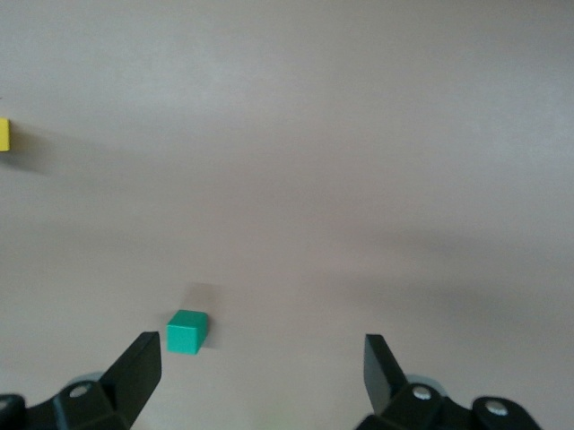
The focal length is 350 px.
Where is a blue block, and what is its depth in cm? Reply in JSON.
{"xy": [188, 324], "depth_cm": 54.0}
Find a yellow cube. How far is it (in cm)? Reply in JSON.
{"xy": [4, 124], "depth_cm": 52.7}
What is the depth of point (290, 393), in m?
0.602
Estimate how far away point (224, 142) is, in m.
0.515
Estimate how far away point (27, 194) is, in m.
0.558
